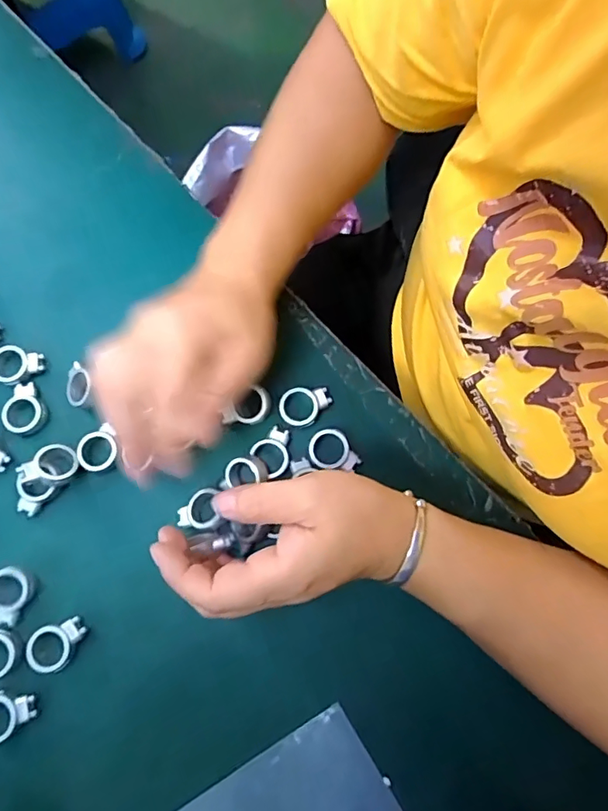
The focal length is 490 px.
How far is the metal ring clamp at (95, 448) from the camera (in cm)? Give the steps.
Endpoints: (103, 424), (103, 472)
Physical size ~ 3.1 cm
Size in pixels = 472 - 424 = 48 px
Distance from the camera = focal length * physical size / size in pixels = 490 * 3.1 / 48 = 31.6 cm
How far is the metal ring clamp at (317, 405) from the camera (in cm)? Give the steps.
Endpoints: (278, 403), (332, 403)
Physical size ~ 3.6 cm
Size in pixels = 332 - 278 = 54 px
Distance from the camera = focal length * physical size / size in pixels = 490 * 3.6 / 54 = 32.7 cm
